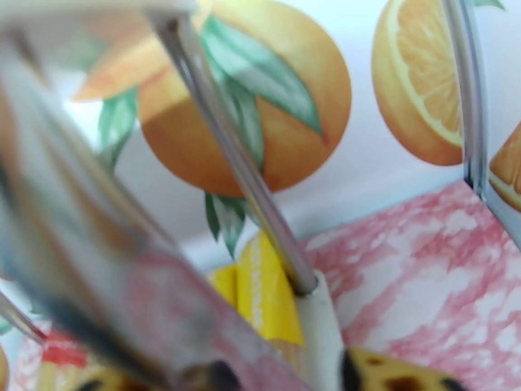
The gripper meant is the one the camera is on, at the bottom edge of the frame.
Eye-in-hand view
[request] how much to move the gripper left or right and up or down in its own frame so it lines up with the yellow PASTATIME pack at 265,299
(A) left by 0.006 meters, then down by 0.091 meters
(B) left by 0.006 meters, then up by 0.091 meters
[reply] A
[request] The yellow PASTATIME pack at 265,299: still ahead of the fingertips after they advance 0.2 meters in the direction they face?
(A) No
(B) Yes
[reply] A
